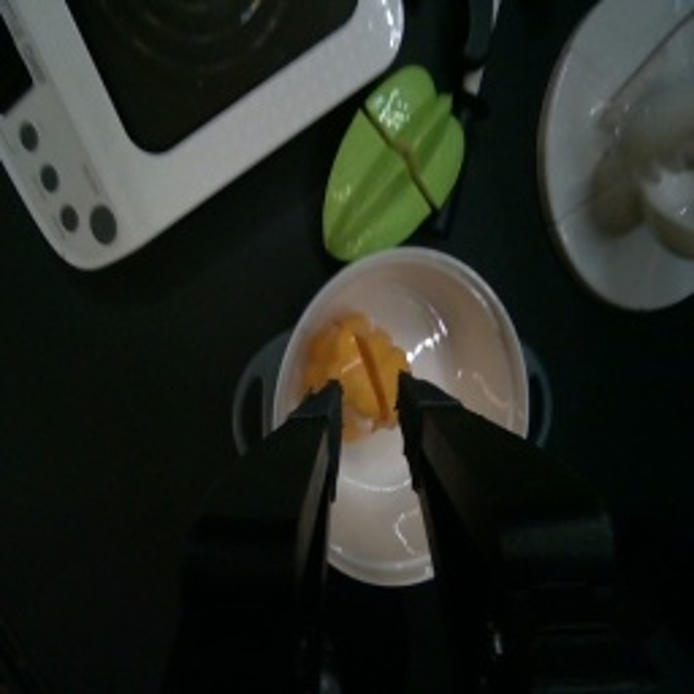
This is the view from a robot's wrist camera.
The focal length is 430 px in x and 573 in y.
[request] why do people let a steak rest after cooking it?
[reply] resting helps the meat hold onto its juices when you slice it.
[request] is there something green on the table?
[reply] yes, there's a bright green toy-like piece with a cut line across it.
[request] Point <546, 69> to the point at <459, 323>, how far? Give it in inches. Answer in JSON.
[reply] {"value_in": 5}
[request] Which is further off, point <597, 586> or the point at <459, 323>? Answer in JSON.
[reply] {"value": "point at <459, 323>"}
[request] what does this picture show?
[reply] it shows a black gripper over an orange object inside a round, white-lined container, with other kitchen-type items around it.
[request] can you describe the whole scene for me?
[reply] a dark gripper is reaching into a white pot with dark handles, where an orange object sits between its jaws. a green piece lies just above the pot, with a white-framed appliance at the upper left and a pale plate at the upper right. everything rests on a dark surface.
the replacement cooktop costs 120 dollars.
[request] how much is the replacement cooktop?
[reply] 120 dollars
